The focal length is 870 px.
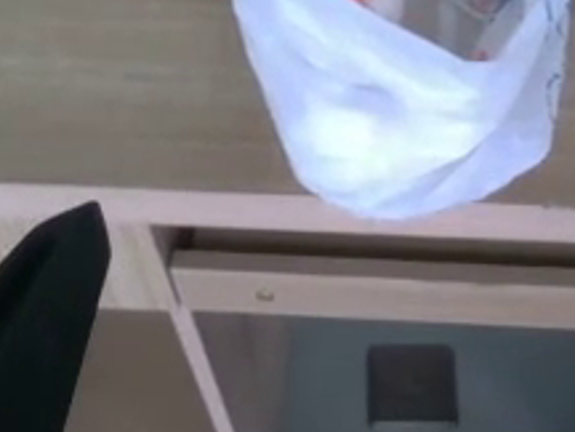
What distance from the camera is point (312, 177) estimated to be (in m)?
0.369

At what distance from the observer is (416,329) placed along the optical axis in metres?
1.150

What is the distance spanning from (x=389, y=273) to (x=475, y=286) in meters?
0.049

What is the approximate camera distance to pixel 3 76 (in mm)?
480

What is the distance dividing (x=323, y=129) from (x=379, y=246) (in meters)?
0.169

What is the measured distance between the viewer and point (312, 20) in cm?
33.9

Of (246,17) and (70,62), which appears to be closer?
(246,17)

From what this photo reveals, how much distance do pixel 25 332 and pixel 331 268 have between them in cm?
41.1

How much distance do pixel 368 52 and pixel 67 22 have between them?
0.230 m

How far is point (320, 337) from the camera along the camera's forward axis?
1.156 meters

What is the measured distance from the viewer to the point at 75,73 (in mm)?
477

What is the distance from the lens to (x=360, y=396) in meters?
1.098

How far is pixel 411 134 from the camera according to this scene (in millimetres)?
346

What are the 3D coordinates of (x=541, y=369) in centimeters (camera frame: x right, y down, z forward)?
(32.0, 19.5, 110.4)

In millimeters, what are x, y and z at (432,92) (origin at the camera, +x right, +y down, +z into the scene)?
(53, -45, 328)

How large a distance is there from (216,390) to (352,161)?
37.4 centimetres

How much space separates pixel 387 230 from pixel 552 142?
3.60 inches

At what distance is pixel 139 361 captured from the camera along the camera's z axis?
1.017 meters

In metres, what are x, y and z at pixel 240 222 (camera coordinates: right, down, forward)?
(-0.023, 0.004, 0.436)
